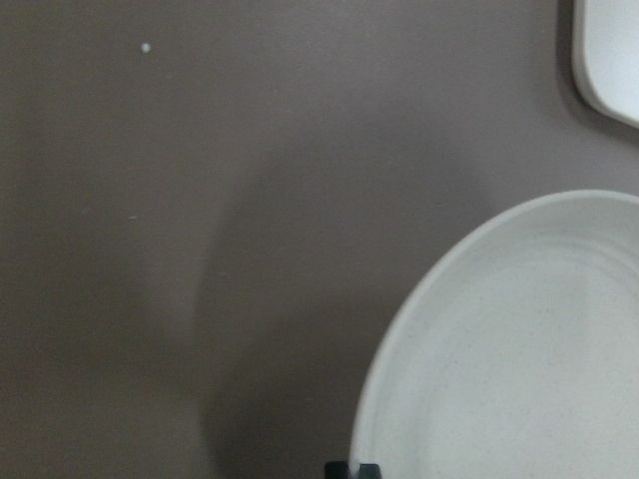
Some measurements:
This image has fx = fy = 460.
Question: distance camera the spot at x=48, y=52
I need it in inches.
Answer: 6 inches

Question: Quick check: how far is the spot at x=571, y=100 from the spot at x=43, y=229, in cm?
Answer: 30 centimetres

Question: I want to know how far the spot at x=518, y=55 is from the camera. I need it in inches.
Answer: 11 inches

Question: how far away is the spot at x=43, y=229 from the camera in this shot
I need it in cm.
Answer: 16 centimetres

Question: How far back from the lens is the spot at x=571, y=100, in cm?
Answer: 29 centimetres

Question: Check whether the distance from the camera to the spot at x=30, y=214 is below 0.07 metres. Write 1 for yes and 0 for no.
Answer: 0

